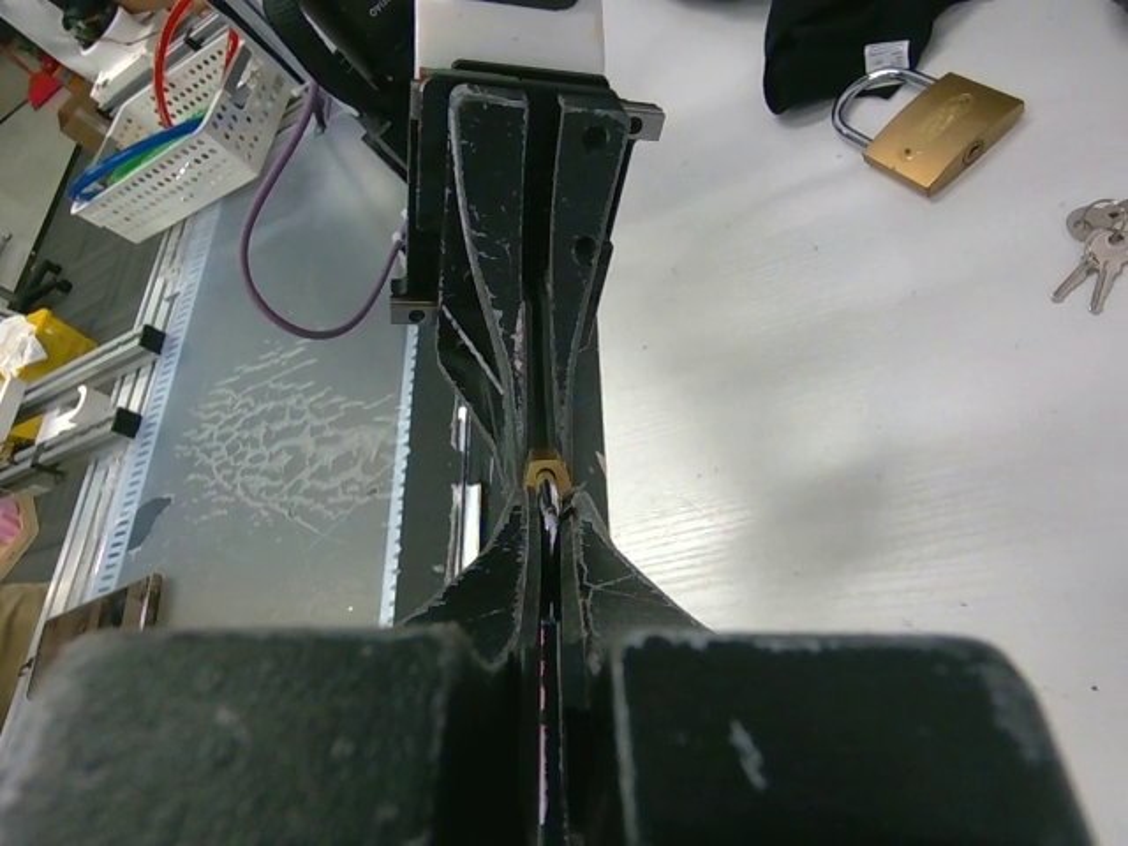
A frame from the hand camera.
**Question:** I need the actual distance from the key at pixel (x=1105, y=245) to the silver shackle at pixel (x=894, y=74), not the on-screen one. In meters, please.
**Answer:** 0.169 m

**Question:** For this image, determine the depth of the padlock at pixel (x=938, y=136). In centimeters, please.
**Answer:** 38.3 cm

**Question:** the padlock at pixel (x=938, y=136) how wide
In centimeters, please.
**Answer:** 6.8 cm

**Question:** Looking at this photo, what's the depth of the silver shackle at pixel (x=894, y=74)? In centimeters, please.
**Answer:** 42.1 cm

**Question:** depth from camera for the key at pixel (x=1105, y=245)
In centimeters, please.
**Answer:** 33.0 cm

